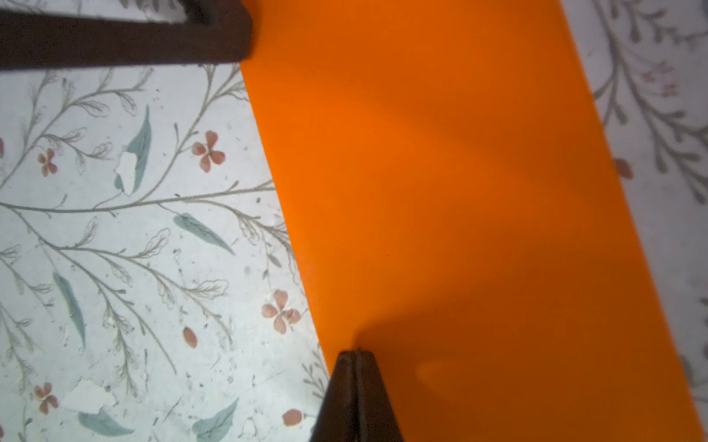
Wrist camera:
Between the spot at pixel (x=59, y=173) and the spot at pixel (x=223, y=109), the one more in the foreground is the spot at pixel (x=223, y=109).
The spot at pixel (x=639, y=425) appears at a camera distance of 3.2 inches.
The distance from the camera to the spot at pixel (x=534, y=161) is 3.2 inches.
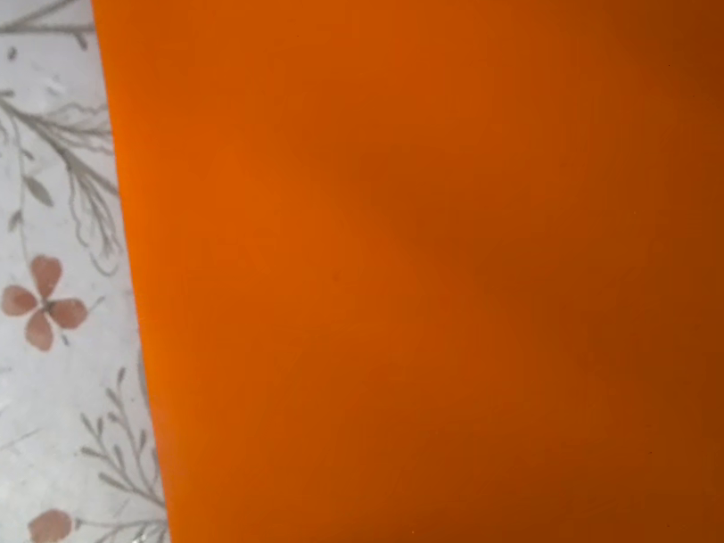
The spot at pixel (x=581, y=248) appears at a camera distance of 3.8 inches.
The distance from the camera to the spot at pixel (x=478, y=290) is 3.7 inches.
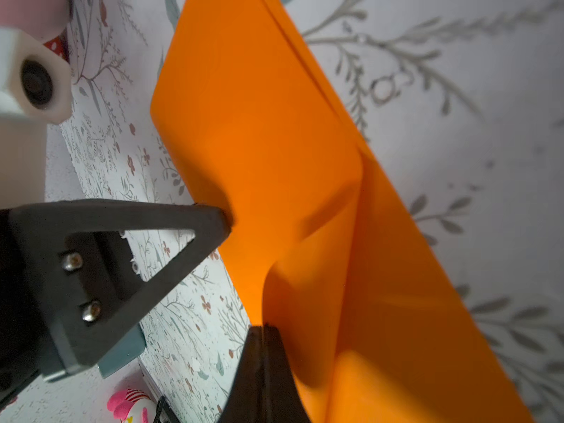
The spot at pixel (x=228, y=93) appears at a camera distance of 3.7 inches.
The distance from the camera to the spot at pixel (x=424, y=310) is 2.7 inches.
